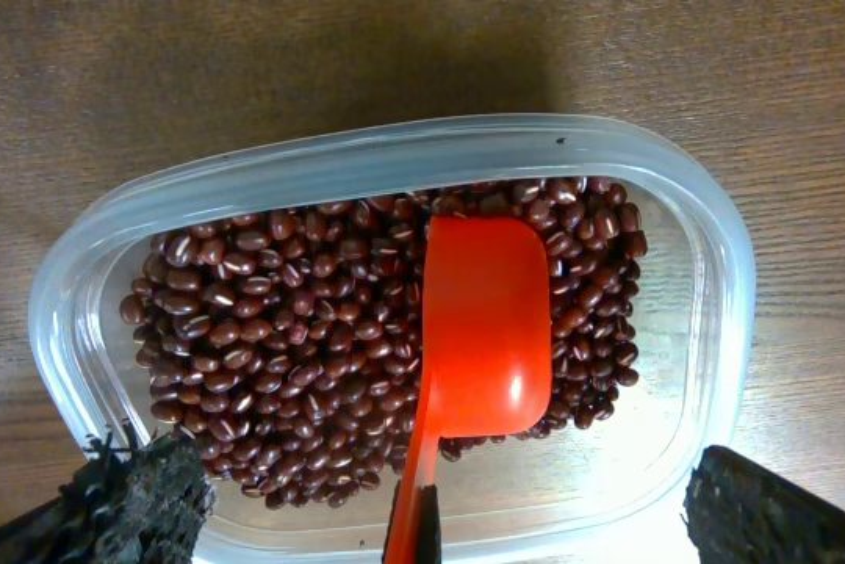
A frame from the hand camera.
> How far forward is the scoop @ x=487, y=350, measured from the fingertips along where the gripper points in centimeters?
2
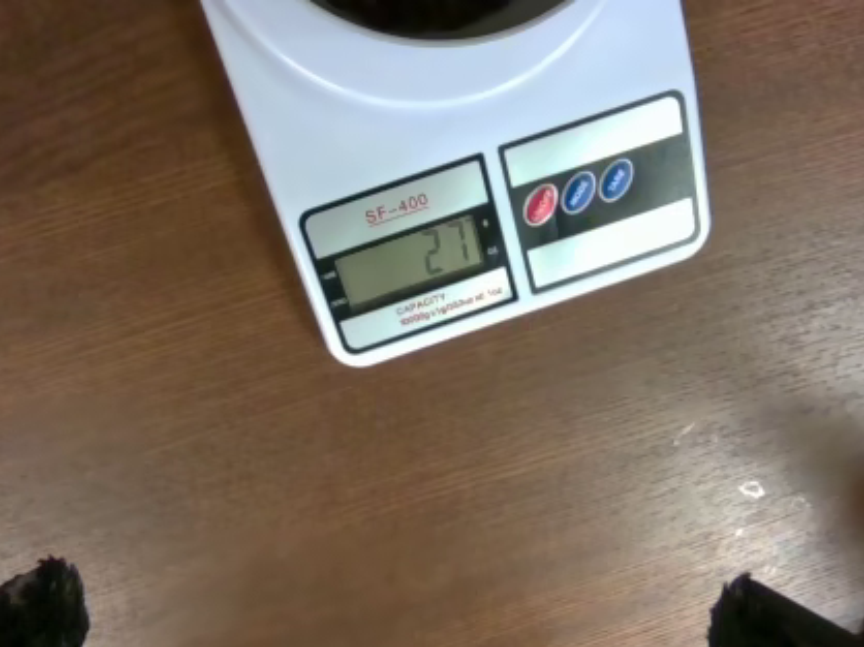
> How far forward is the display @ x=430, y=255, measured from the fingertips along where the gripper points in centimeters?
17
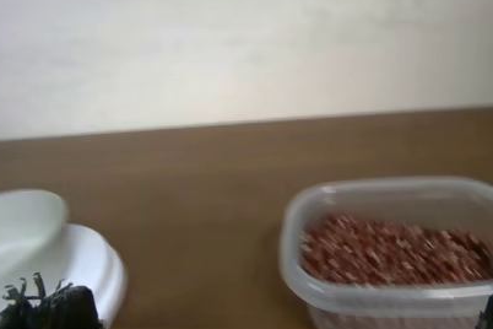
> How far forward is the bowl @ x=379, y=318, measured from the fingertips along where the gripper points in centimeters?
11
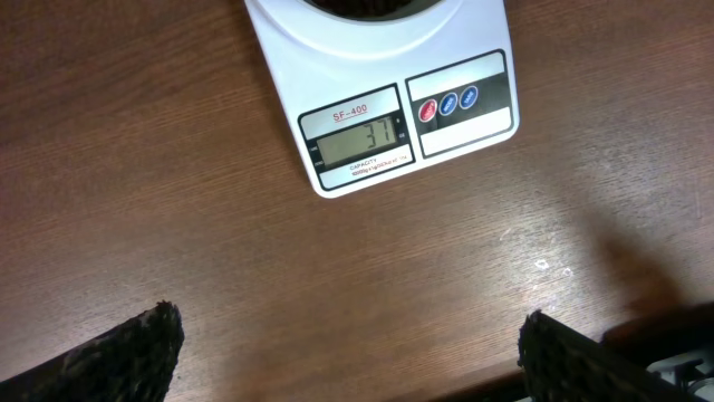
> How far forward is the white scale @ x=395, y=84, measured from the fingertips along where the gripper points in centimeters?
17
